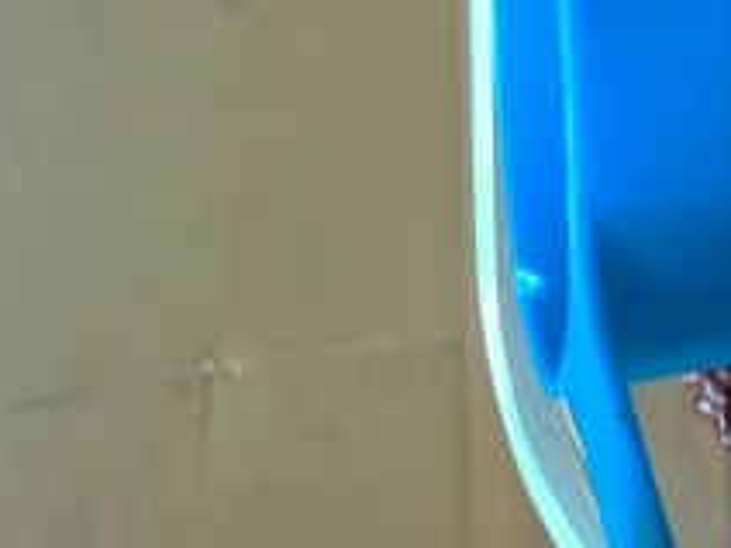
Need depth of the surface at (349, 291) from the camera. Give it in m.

0.540 m

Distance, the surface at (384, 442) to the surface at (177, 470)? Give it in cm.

9.9 cm

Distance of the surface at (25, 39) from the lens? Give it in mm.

472 mm

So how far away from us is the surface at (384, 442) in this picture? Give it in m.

0.579 m

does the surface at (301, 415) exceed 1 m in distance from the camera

nope

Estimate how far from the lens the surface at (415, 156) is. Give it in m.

0.518 m

